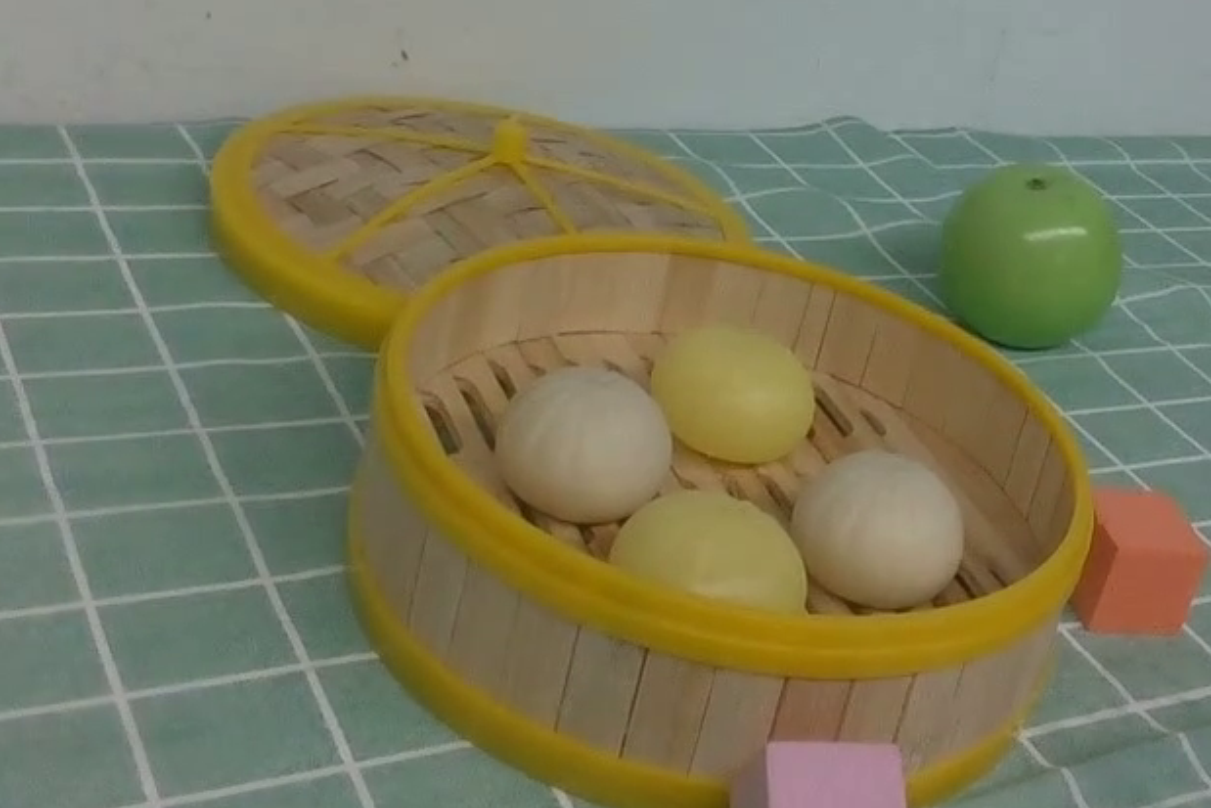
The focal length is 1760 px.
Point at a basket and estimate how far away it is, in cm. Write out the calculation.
Pixel: (623, 683)
Endpoints: (369, 436), (1055, 636)
Span in pixels = sqrt((1055 - 369)**2 + (636 - 436)**2) = 715 px
Actual span ~ 19.9 cm
Depth = focal length * actual span / span in pixels = 1760 * 19.9 / 715 = 49.0 cm
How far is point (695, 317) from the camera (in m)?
0.64
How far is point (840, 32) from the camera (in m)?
0.95
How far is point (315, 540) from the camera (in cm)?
52.6
